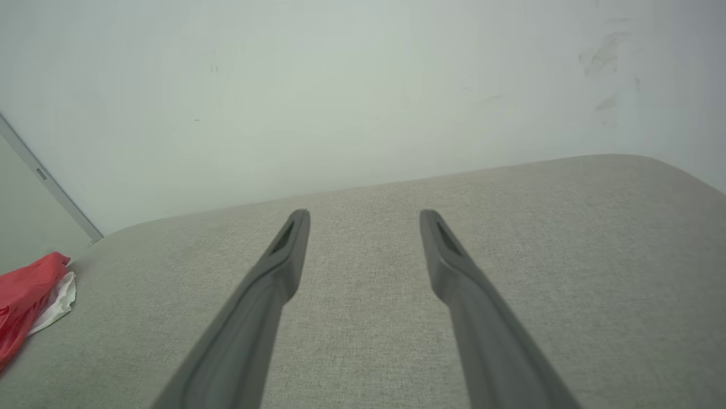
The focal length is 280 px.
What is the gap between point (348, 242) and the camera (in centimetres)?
34.8

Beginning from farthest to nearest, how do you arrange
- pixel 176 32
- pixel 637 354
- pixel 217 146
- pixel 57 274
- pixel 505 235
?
pixel 217 146
pixel 176 32
pixel 57 274
pixel 505 235
pixel 637 354

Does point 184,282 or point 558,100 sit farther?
point 558,100

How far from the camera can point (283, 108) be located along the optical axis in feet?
1.97

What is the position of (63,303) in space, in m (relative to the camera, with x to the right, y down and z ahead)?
(-0.438, 0.151, 0.385)

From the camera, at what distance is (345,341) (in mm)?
239

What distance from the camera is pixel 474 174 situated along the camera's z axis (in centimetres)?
44.3

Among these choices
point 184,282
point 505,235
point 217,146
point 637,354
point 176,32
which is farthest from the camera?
point 217,146

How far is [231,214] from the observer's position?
521mm

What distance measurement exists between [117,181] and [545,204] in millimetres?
1036

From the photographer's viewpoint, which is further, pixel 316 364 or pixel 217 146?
pixel 217 146

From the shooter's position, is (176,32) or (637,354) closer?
(637,354)

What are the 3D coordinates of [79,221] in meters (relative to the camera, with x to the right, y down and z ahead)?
(-0.927, 0.067, 0.875)

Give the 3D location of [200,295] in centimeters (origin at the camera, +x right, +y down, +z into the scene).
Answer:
(-19.5, 11.5, 33.3)

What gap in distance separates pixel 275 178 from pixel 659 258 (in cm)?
67.7

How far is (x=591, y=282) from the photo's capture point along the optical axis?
9.17 inches

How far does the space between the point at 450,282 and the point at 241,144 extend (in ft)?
2.23

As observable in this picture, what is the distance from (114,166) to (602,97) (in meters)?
1.17

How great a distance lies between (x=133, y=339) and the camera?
300 millimetres

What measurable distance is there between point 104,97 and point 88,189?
0.35m

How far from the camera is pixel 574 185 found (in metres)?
0.35

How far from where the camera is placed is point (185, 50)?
56.1cm

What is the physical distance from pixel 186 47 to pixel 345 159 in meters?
0.40
